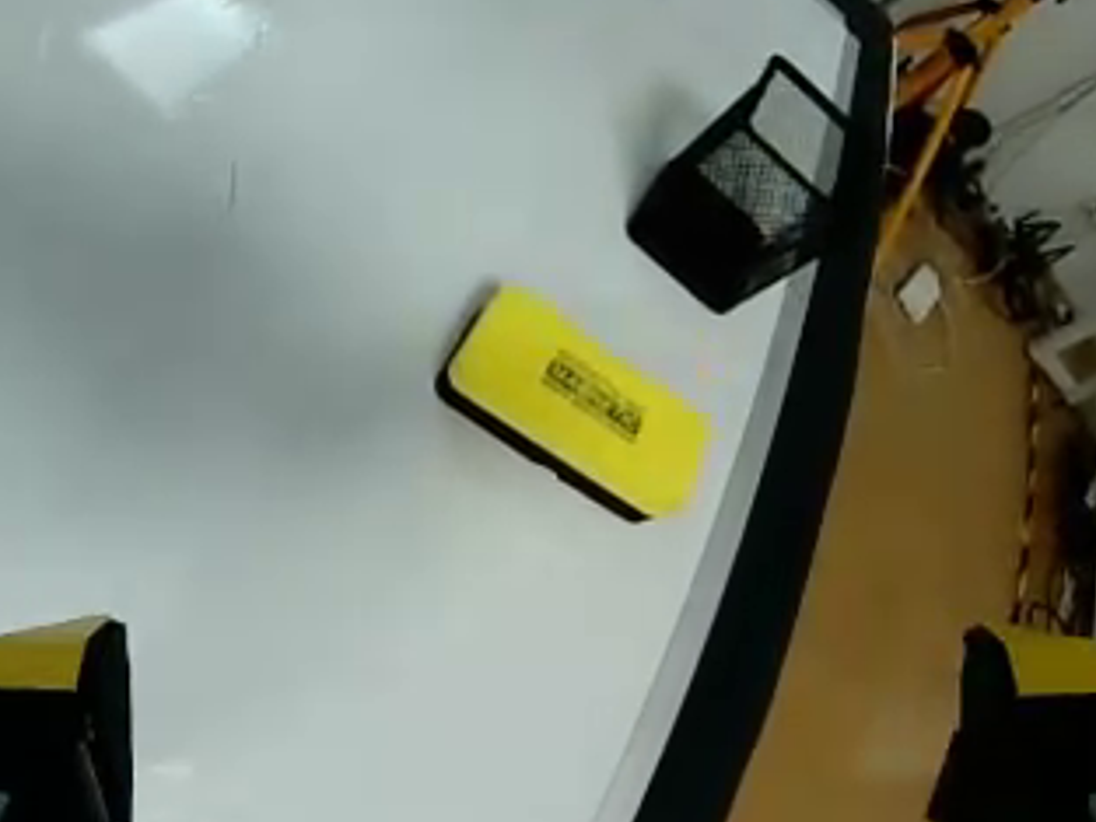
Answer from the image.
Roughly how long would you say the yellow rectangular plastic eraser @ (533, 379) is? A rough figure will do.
4 in.
